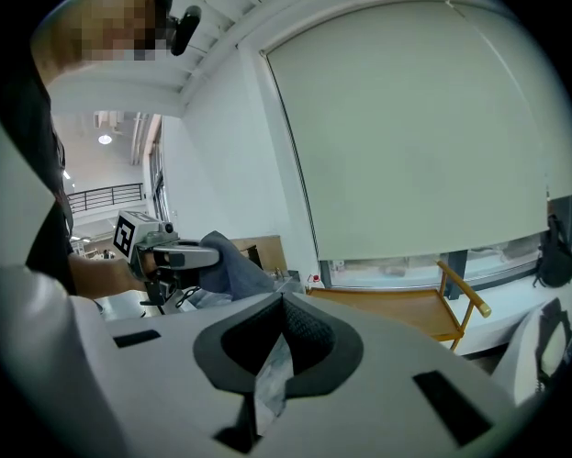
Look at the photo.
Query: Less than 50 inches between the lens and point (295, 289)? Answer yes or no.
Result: yes
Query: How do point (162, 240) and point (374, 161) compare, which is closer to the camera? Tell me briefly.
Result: That would be point (162, 240).
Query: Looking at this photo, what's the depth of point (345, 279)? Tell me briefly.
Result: Roughly 45.5 inches from the viewpoint.
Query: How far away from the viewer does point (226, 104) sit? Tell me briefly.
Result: I'd say 33.0 inches.
